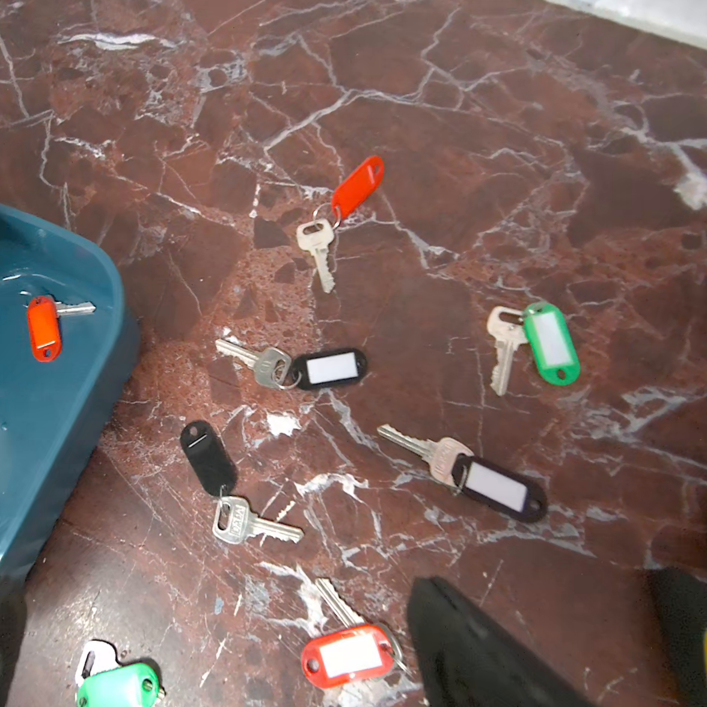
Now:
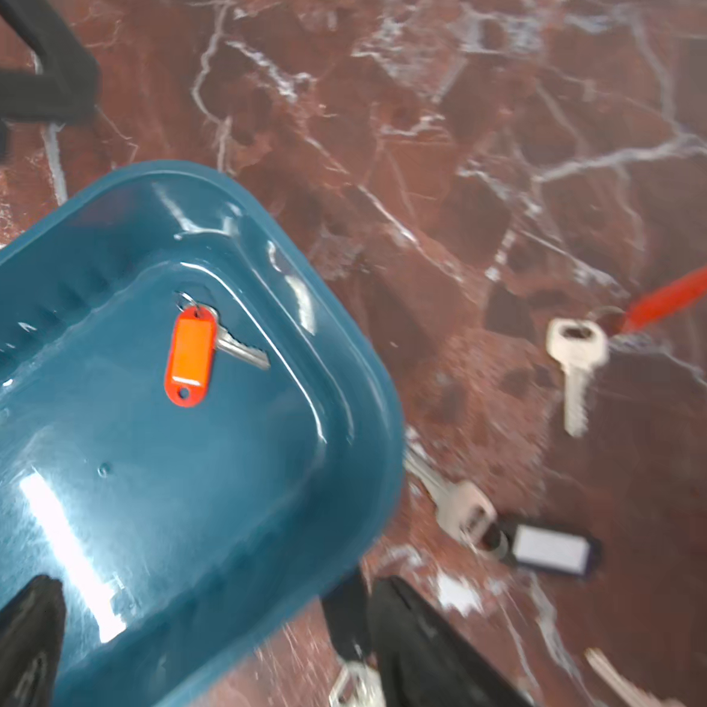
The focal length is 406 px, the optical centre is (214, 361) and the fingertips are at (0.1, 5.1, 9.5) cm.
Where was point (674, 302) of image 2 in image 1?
[367, 189]
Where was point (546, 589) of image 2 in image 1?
[339, 397]
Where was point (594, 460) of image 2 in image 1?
[347, 302]
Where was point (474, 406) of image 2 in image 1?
[262, 298]
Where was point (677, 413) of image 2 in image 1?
[392, 254]
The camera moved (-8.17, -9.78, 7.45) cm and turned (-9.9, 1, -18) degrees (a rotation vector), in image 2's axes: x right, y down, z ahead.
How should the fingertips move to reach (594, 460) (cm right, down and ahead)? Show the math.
Same point in image 1: (347, 302)
Lens distortion: small
Without the rotation = (347, 302) rotated by (9.9, -1, 18) degrees = (366, 275)
Disparity in x = 366 - 594 = -228 px
Pixels from centre = 366 - 214 = 152 px
Depth = (focal length * move right - pixels from centre * move ahead) / disparity = (406 * (-8.17) - 152 * 7.45) / (-228) = (-3317.02 - 1132.4) / (-228) = -4449.42 / (-228) = 19.5 cm
Right of the camera: about 18.3 cm
Down from the camera: about 4.4 cm
Offset = (right, down, depth) - fingertips = (18.3, 4.4, 19.5) - (0.1, 5.1, 9.5) = (18.2, -0.7, 10.0) cm
Would the fingertips close on that exact spot? no
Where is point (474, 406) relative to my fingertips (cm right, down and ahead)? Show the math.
Same point in image 1: (262, 298)
Lens distortion: small
Without the rotation = (262, 298) rotated by (9.9, -1, 18) degrees = (286, 243)
Disparity in x = 286 - 474 = -188 px
Pixels from centre = 286 - 214 = 72 px
Depth = (focal length * move right - pixels from centre * move ahead) / disparity = (406 * (-8.17) - 72 * 7.45) / (-188) = (-3317.02 - 536.4) / (-188) = -3853.42 / (-188) = 20.5 cm
Right of the camera: about 13.2 cm
Down from the camera: about 2.1 cm
Offset = (right, down, depth) - fingertips = (13.2, 2.1, 20.5) - (0.1, 5.1, 9.5) = (13.1, -3.0, 11.0) cm
Would the fingertips close on that exact spot? no
